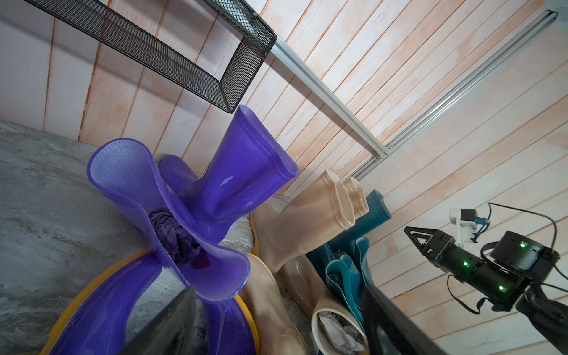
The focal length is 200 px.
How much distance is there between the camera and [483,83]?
26.85 inches

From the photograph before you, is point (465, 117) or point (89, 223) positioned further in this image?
point (465, 117)

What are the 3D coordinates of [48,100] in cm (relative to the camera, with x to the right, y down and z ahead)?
(-41.0, -13.6, 35.4)

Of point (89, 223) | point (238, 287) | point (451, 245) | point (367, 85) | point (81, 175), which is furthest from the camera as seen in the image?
point (367, 85)

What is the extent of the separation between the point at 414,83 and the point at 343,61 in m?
0.31

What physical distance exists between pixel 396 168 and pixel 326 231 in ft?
2.02

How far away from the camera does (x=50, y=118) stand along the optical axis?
37.2cm

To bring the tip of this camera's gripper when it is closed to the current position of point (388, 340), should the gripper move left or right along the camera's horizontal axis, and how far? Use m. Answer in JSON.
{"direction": "right", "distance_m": 0.042}

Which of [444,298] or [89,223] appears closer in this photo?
[89,223]

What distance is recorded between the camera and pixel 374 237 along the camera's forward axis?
0.82m

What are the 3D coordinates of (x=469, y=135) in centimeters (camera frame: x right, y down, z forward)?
(65.6, -14.8, 68.3)

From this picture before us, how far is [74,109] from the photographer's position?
1.236 feet

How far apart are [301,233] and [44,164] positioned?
469 mm

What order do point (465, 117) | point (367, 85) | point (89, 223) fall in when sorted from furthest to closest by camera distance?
point (465, 117), point (367, 85), point (89, 223)

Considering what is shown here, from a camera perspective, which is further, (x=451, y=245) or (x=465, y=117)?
(x=465, y=117)

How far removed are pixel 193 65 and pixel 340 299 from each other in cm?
47.1

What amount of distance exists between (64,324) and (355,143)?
81.3cm

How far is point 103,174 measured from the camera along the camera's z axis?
0.16m

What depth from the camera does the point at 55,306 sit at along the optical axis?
0.25m

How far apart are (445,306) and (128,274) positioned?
86.9 centimetres

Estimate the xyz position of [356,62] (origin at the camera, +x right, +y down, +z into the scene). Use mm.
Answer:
(207, -300, 532)

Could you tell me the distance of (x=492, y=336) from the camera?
56.3 centimetres

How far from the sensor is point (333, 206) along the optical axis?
1.235 feet

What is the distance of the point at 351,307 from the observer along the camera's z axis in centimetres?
34.2

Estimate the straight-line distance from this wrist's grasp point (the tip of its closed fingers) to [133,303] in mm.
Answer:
252

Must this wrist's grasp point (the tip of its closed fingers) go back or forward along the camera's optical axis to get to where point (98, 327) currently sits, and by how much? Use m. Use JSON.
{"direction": "forward", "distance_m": 0.106}

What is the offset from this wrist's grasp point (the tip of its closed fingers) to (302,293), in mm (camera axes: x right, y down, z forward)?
(59, 208, 397)
